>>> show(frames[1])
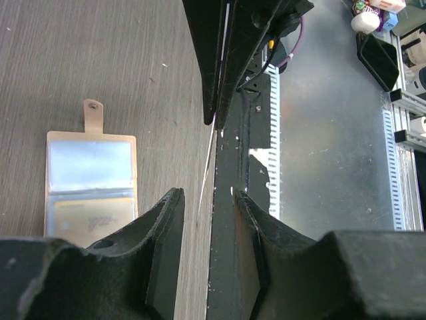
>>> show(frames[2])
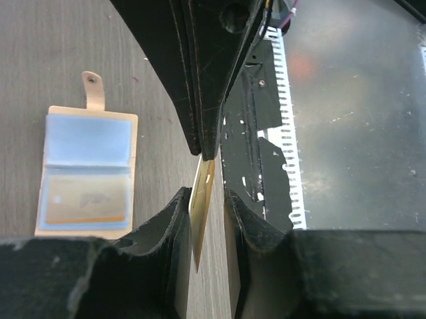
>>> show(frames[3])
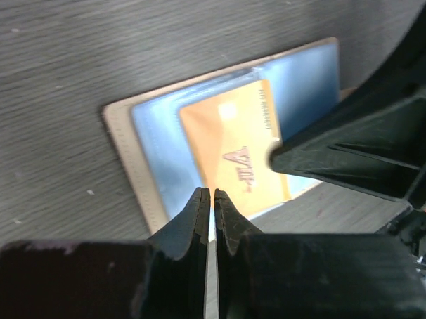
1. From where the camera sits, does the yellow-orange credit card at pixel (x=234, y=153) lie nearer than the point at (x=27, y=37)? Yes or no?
No.
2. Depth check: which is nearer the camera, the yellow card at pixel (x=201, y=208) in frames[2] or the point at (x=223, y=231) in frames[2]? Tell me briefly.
The yellow card at pixel (x=201, y=208) in frames[2].
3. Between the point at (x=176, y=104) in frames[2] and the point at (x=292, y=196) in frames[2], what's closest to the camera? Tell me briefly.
The point at (x=176, y=104) in frames[2] is closer to the camera.
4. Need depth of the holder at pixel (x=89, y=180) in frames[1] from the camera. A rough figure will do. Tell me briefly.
Depth: 32 cm.
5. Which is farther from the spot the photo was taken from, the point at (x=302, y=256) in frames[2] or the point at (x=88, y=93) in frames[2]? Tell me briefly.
The point at (x=88, y=93) in frames[2].
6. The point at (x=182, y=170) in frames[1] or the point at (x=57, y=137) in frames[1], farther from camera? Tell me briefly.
the point at (x=182, y=170) in frames[1]
